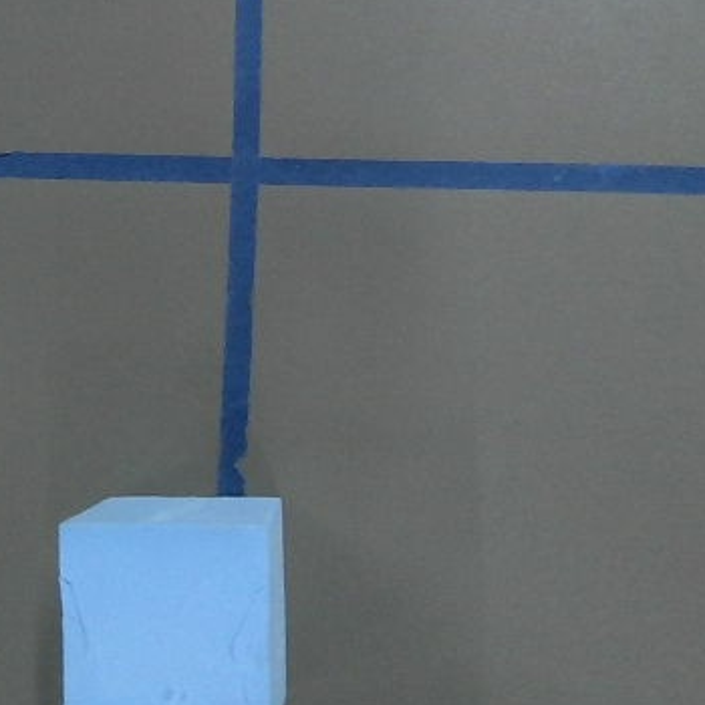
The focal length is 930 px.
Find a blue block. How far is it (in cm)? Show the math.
Location: (172, 579)
Endpoints: (63, 613), (283, 613)
Span in pixels = 283 − 63 = 220 px
Actual span ≈ 5.9 cm
Distance = focal length × actual span / span in pixels = 930 × 5.9 / 220 = 24.9 cm
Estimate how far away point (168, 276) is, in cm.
32.2
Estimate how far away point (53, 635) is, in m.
0.310
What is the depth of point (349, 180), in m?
0.321
